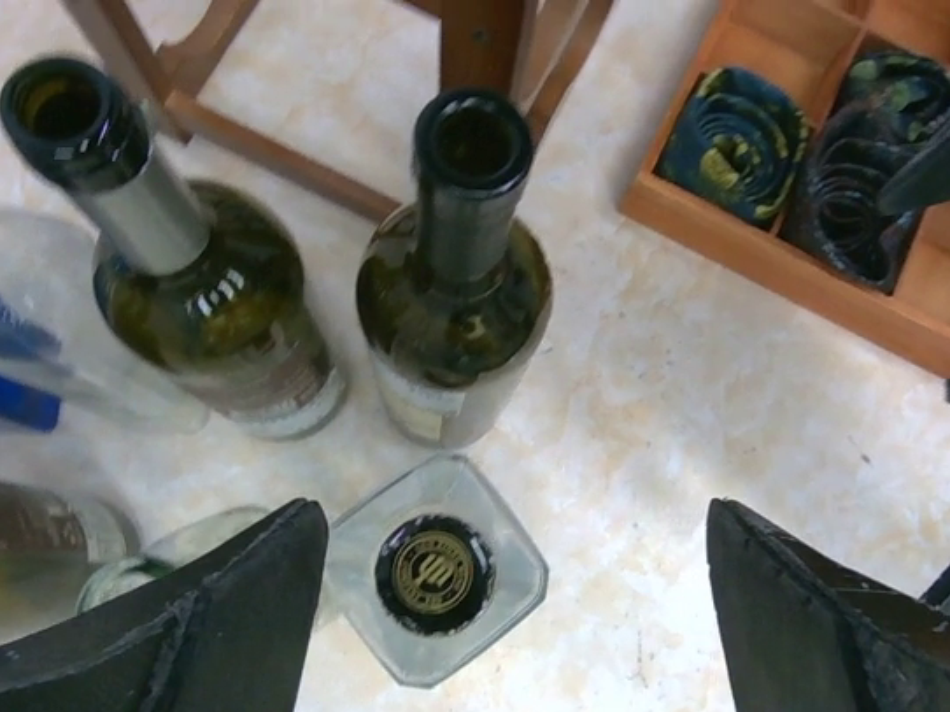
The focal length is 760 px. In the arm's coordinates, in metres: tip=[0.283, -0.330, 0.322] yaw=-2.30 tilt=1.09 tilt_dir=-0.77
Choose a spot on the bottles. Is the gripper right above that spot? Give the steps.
Bottles: at (197, 299)
Going straight down, the gripper lands at: (490, 546)
Offset right in the image ≈ -0.100 m
Offset up in the image ≈ 0.081 m
Image right, in the arm's axes = (cos(yaw), sin(yaw)) = (cos(-2.30), sin(-2.30)) = (-0.666, -0.746)
Image up, in the arm's axes = (-sin(yaw), cos(yaw)) = (0.746, -0.666)
Move = offset right × image right + offset up × image up = -0.100 × (-0.666, -0.746) + 0.081 × (0.746, -0.666) = (0.127, 0.021) m
Target = tip + move = (0.283, -0.330) + (0.127, 0.021) = (0.410, -0.309) m
Distance to move = √(0.127² + 0.021²) = 0.129 m
Lined up (within 0.02 m)? 0.129 ≥ 0.02, so no
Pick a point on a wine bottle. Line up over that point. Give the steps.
Wine bottle: at (454, 283)
Going straight down, the gripper lands at: (490, 546)
Offset right in the image ≈ -0.013 m
Offset up in the image ≈ 0.081 m
Image right, in the arm's axes = (cos(yaw), sin(yaw)) = (cos(-2.30), sin(-2.30)) = (-0.666, -0.746)
Image up, in the arm's axes = (-sin(yaw), cos(yaw)) = (0.746, -0.666)
Move = offset right × image right + offset up × image up = -0.013 × (-0.666, -0.746) + 0.081 × (0.746, -0.666) = (0.069, -0.044) m
Target = tip + move = (0.283, -0.330) + (0.069, -0.044) = (0.352, -0.374) m
Distance to move = √(0.069² + (-0.044)²) = 0.082 m
Already lined up (within 0.02 m)? 0.082 ≥ 0.02, so no
